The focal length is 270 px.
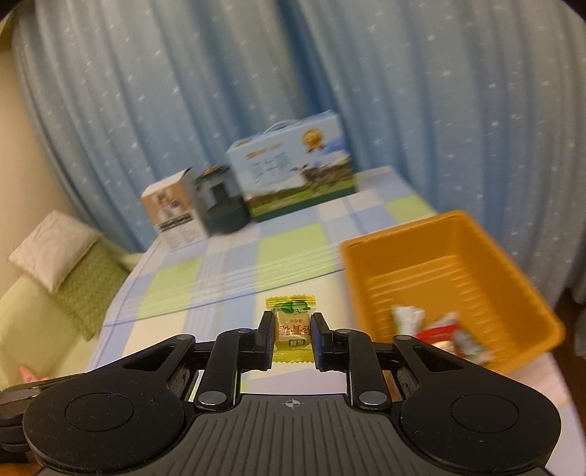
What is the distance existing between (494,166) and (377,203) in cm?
52.7

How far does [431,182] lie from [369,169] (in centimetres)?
21.6

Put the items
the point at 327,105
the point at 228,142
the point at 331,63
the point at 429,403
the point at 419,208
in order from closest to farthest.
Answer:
the point at 429,403 < the point at 419,208 < the point at 331,63 < the point at 327,105 < the point at 228,142

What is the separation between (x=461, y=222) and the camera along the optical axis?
371mm

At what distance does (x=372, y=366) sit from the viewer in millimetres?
71

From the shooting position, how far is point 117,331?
0.523m

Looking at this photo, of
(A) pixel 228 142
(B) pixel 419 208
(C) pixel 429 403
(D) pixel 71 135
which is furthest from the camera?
(D) pixel 71 135

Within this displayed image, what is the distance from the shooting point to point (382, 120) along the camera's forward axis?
2.378ft

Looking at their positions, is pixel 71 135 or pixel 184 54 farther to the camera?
pixel 71 135

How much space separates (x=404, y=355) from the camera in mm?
76

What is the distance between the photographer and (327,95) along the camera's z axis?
74.3 cm

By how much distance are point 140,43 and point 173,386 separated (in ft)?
3.792

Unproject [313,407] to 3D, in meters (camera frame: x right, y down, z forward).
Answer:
(0.005, 0.034, 0.055)

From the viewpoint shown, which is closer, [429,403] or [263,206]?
[429,403]

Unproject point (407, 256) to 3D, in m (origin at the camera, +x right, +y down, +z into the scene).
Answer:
(0.183, 0.005, 0.409)

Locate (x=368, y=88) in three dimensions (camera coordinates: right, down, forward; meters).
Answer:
(0.223, -0.480, 0.675)

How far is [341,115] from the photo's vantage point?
720 mm

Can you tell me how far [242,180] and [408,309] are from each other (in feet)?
1.610

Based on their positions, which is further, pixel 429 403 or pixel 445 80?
pixel 445 80

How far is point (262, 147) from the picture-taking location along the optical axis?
60.7cm

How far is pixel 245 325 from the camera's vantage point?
17.16 inches

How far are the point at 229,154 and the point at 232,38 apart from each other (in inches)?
14.93

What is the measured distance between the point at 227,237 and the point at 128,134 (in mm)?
746
